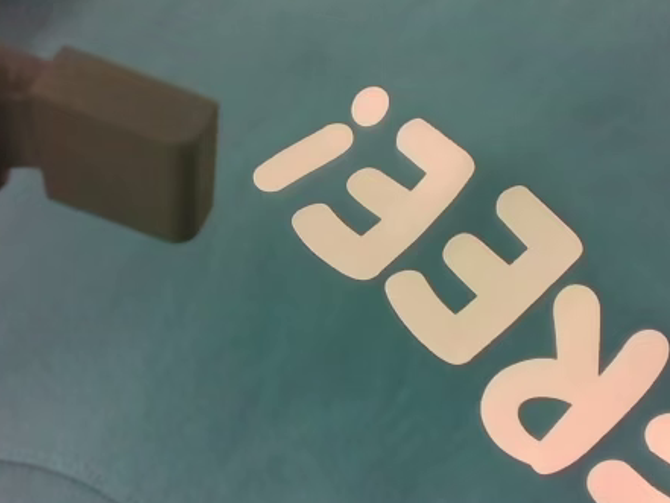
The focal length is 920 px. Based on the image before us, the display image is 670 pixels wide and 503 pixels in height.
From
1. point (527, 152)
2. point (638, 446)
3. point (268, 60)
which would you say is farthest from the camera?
point (268, 60)

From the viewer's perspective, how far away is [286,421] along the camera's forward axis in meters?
0.26

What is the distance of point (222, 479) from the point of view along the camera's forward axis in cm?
24.9

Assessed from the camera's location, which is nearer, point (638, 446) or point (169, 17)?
point (638, 446)

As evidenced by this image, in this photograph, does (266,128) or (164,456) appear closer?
(164,456)

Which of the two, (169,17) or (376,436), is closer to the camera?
(376,436)

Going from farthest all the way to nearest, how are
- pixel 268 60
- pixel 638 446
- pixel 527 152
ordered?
pixel 268 60
pixel 527 152
pixel 638 446

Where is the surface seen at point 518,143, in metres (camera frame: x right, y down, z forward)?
(0.058, -0.034, 0.289)

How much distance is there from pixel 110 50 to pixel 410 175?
0.422ft

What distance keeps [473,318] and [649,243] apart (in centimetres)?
5.5

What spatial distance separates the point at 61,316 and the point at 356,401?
97mm

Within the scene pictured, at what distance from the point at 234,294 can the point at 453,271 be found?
0.07 m

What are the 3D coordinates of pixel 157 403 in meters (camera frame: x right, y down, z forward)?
(-0.050, 0.043, 0.266)

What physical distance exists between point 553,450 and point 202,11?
8.27 inches

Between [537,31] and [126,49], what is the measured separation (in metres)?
0.15

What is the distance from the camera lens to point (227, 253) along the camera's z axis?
29.0 cm

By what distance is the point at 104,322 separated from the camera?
28.4 centimetres

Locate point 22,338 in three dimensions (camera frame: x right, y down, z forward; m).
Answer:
(-0.094, 0.026, 0.286)

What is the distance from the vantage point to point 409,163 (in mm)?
294

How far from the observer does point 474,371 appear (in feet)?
0.82

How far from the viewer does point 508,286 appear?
0.26 m

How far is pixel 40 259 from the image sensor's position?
30.1 centimetres

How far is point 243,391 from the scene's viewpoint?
10.33 inches
